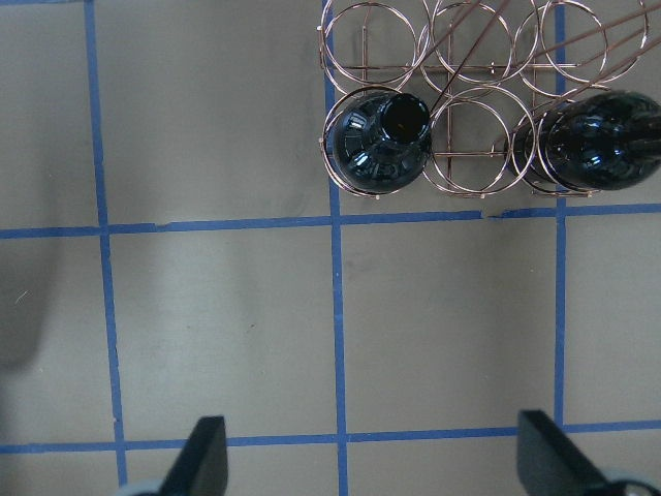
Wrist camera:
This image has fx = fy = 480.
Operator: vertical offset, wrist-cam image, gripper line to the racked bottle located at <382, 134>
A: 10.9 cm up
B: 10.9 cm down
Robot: A
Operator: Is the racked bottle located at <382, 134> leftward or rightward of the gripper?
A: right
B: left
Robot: A
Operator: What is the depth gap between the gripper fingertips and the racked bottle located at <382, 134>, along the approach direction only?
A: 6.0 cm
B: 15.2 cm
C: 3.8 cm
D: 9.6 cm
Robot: D
